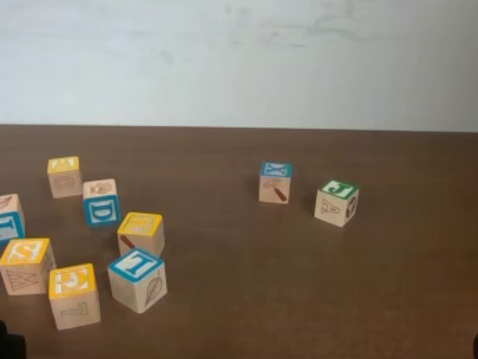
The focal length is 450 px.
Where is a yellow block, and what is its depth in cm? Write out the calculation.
Position in the image: (72, 280)
Edges: (50, 285), (93, 277)
Span in pixels = √((93 − 50)² + (285 − 277)²) = 44 px
True span ≈ 2.9 cm
Depth = focal length × true span ÷ span in pixels = 450 × 2.9 ÷ 44 = 29.7 cm
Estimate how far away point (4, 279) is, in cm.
33.7
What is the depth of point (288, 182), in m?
0.456
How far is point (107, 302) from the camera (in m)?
0.339
